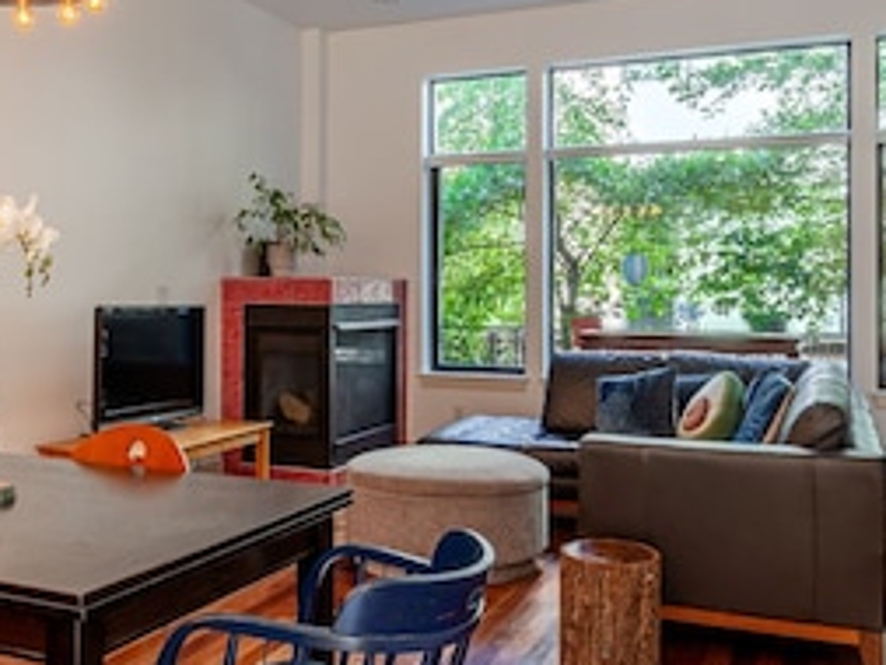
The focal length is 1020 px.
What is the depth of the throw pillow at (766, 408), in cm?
436.3
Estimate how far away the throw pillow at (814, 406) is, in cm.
344.7
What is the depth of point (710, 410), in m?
4.16
